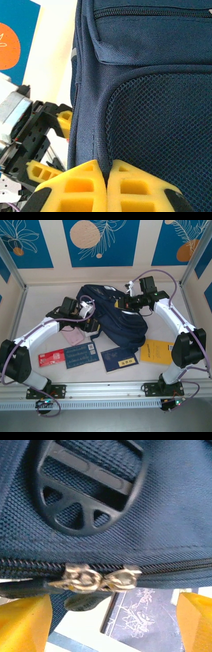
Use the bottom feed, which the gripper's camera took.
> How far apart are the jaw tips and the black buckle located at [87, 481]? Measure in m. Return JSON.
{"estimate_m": 0.058}
